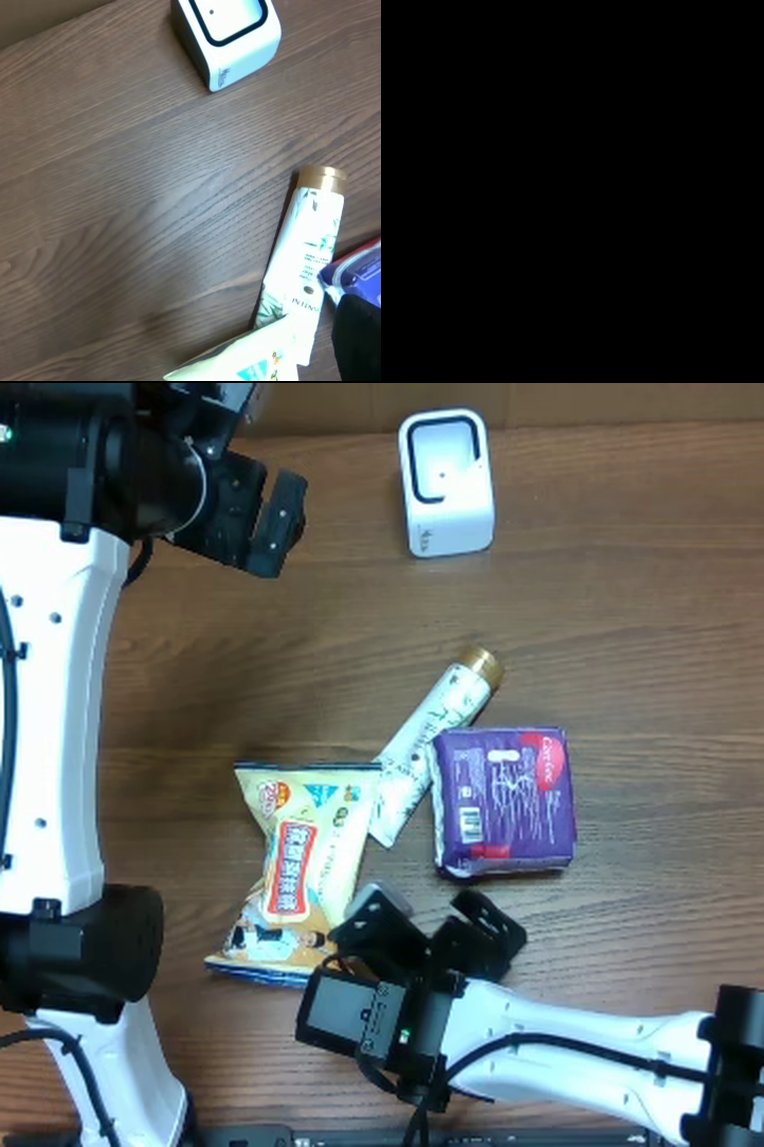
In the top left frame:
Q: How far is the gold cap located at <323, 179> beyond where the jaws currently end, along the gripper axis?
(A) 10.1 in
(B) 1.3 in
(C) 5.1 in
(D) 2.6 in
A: A
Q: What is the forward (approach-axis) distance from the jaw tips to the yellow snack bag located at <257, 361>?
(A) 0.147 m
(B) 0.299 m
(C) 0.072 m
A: A
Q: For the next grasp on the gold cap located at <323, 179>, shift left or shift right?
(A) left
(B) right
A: B
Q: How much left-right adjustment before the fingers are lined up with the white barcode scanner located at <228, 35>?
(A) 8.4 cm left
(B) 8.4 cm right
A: B
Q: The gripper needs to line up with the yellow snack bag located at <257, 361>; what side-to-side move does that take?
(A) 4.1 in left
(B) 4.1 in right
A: B
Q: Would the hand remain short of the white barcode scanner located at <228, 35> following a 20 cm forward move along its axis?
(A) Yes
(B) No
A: A
